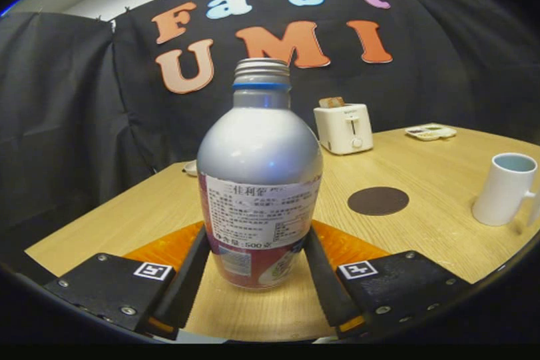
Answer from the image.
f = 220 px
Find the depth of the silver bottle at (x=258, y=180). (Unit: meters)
0.091 m.
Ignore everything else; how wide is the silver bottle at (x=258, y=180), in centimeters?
6.1 cm.
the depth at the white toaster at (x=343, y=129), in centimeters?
57.1 cm.
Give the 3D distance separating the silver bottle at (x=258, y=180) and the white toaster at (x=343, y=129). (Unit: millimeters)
551 mm.
